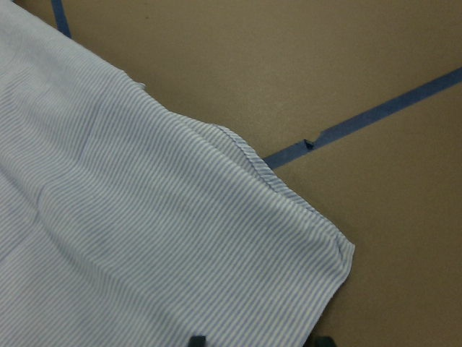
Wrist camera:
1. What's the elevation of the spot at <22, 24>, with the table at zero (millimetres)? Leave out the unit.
44
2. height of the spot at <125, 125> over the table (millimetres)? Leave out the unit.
33
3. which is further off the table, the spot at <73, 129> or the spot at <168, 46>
spot at <73, 129>
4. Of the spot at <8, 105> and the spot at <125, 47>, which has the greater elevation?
spot at <8, 105>
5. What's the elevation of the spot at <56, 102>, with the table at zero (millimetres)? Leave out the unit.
33
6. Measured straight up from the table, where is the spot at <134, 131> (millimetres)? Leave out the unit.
32
